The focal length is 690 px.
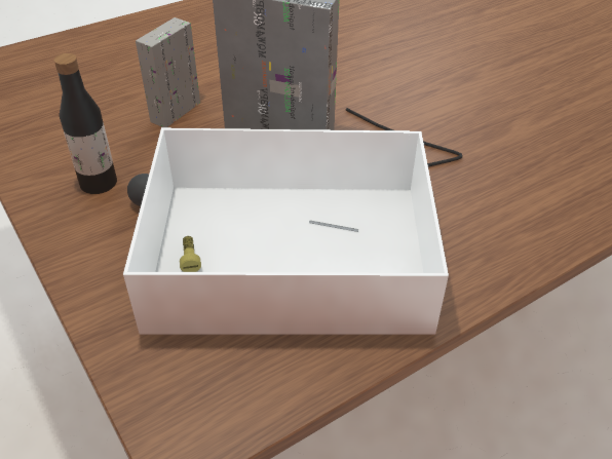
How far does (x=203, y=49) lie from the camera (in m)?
1.467

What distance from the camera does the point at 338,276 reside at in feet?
2.809

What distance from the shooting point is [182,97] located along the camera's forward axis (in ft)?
4.174

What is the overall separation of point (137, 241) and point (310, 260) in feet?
0.854

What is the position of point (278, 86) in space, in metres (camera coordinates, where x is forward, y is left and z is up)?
(1.146, 0.045, 0.236)

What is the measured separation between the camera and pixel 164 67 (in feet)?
3.933

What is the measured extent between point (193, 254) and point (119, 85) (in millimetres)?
524

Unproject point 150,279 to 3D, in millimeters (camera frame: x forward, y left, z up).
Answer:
(861, 191, -62)

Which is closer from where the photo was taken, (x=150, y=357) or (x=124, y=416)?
(x=124, y=416)

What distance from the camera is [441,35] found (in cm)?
152.4

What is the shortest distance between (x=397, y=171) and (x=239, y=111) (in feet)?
0.986

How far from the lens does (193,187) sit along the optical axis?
3.764 feet

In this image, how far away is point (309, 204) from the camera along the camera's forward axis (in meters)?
1.119

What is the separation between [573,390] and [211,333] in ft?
3.437

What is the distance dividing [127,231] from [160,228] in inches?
2.50

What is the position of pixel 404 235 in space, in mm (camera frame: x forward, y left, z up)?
(1070, -153, -10)

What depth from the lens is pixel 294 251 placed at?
1.045 meters

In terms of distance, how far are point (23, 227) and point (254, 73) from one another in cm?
43.6

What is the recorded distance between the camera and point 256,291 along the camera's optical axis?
87.6 centimetres
